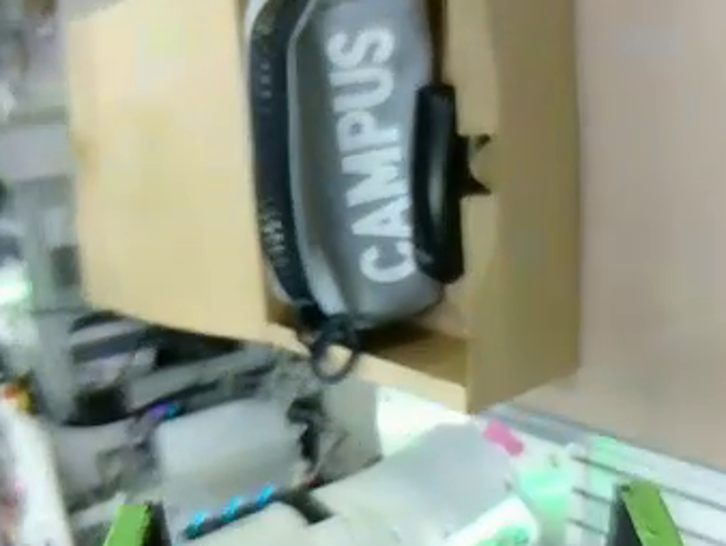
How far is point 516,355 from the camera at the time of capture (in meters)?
0.380

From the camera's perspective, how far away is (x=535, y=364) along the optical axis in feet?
1.284

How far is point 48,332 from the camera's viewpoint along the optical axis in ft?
6.119

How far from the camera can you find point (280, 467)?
2231mm

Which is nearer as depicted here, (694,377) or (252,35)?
(694,377)

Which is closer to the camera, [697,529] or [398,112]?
[398,112]

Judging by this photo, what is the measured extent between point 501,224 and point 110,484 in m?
2.005

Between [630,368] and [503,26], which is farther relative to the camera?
[630,368]

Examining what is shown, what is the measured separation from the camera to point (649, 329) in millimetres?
376

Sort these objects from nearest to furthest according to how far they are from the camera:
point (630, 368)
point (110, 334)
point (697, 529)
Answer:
point (630, 368) < point (697, 529) < point (110, 334)

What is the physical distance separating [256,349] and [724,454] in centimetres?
192.1

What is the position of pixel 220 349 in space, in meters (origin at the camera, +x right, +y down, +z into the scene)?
(-0.399, 0.212, 2.160)

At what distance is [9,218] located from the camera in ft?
6.389

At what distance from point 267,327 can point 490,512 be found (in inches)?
10.68

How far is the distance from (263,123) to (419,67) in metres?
0.088

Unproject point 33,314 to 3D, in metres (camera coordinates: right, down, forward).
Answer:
(-0.825, 0.099, 1.843)

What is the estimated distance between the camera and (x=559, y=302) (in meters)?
0.394

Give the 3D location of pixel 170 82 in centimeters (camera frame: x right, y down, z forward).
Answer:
(-12.9, -12.9, 50.7)

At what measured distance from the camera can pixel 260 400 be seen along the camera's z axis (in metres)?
2.202

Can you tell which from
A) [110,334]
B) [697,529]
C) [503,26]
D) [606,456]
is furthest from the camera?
[110,334]

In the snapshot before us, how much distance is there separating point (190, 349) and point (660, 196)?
1882 millimetres

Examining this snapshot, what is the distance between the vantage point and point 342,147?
43.5 cm

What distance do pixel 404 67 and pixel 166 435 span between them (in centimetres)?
183.6
